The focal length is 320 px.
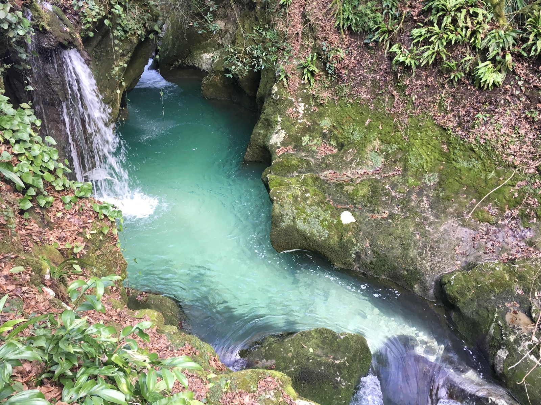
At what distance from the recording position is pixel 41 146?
14.6 feet

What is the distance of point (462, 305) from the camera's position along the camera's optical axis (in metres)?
6.29

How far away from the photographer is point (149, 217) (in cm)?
797

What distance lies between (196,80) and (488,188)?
12.5 m

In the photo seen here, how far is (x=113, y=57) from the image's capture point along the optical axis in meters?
8.45

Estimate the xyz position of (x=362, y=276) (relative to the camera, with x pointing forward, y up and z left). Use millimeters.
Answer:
(7105, -1637, -2034)

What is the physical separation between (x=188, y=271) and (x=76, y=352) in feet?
15.1

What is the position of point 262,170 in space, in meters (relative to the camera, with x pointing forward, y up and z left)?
(9.92, 1.00, 0.26)

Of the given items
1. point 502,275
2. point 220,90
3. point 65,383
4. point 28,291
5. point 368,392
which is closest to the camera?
point 65,383

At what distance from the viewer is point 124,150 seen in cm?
1013

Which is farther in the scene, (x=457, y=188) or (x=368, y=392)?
(x=457, y=188)

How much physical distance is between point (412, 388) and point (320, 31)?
883cm

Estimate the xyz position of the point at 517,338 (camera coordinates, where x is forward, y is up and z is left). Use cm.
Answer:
(559, -238, -431)

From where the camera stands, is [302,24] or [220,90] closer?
[302,24]

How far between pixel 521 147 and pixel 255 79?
8.25 metres

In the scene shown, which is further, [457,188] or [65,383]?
[457,188]

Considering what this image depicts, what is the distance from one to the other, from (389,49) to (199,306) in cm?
783

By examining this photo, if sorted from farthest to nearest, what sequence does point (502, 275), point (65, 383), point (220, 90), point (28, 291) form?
point (220, 90) > point (502, 275) > point (28, 291) > point (65, 383)

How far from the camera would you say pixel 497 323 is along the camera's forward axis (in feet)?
19.3

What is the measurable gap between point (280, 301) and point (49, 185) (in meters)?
4.54

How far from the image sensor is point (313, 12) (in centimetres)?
923

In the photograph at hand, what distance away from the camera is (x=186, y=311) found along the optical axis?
244 inches

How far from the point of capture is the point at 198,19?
1165cm
